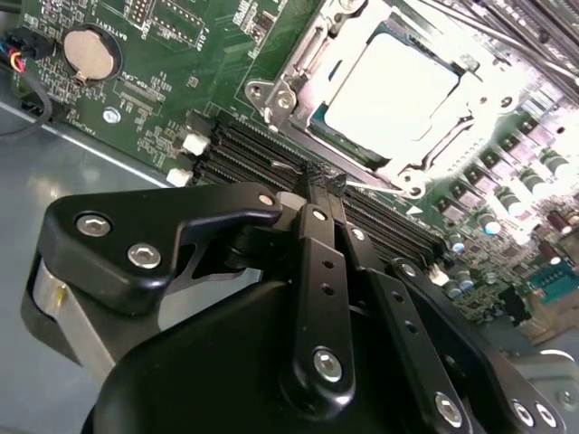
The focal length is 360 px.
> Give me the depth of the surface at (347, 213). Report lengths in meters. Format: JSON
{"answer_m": 0.191}
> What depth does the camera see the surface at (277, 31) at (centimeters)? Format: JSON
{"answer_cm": 14.3}
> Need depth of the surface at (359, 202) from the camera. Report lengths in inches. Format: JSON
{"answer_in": 7.4}
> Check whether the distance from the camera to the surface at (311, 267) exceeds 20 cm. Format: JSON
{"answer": false}
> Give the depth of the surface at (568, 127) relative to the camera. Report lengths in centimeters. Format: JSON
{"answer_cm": 16.0}
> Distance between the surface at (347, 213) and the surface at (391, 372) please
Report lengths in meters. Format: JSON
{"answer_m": 0.123}
